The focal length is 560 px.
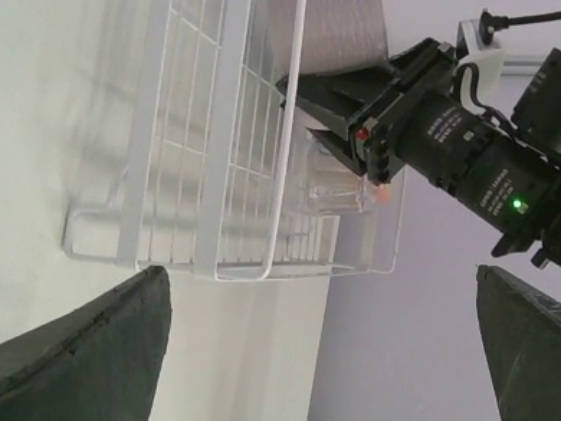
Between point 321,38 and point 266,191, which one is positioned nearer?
point 321,38

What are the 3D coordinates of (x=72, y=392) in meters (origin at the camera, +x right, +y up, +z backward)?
(-0.034, -0.030, -0.095)

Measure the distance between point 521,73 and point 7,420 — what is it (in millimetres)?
1016

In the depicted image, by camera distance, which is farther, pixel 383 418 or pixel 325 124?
pixel 383 418

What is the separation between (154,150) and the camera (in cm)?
43.8

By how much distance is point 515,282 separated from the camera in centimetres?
12.1

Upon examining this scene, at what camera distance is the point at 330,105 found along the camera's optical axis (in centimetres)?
41.1

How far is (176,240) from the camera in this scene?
0.477 m

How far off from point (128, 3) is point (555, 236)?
0.326 metres

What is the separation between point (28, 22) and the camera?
323 mm

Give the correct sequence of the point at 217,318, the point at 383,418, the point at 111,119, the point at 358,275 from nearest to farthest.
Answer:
the point at 111,119, the point at 217,318, the point at 383,418, the point at 358,275

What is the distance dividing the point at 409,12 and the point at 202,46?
521 mm

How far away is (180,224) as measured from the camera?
1.586ft

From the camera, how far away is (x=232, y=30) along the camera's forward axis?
1.087 ft

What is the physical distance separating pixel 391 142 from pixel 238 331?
304mm

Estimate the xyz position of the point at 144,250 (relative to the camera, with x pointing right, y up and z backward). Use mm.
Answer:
(-103, -31, -439)

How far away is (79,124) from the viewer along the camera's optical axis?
14.40 inches

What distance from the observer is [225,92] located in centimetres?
32.8

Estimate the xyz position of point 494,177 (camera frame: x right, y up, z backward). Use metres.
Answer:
(0.140, 0.022, -0.355)

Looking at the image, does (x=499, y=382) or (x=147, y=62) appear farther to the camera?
(x=147, y=62)

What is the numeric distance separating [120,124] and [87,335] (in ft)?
1.049

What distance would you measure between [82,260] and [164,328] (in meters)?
0.239

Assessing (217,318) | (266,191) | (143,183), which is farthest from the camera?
(266,191)
